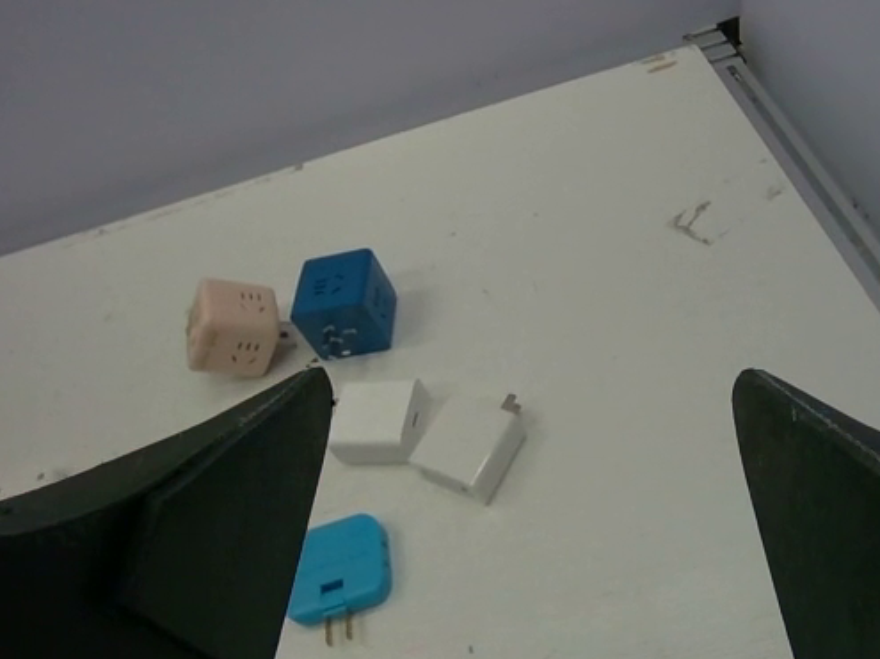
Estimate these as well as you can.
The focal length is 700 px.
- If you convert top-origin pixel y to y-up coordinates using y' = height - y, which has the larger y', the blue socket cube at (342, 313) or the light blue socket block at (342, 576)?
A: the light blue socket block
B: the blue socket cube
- B
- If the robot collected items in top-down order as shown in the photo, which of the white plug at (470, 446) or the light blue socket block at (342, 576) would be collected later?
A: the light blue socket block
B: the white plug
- A
